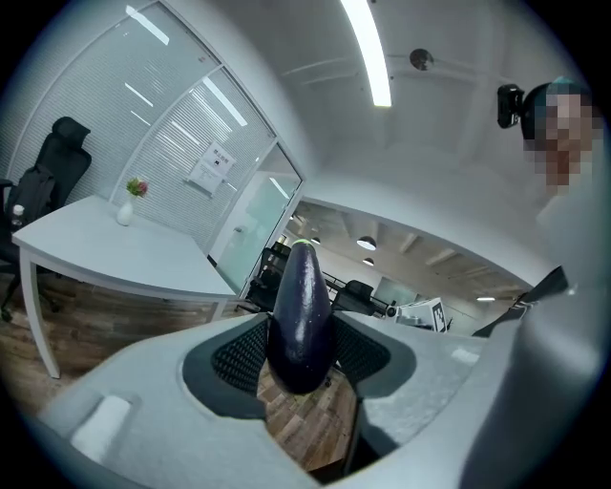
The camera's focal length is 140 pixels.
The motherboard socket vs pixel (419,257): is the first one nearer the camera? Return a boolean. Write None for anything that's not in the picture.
None
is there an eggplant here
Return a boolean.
true
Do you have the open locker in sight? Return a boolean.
false
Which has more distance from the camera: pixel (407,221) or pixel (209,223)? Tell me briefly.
Probably pixel (407,221).
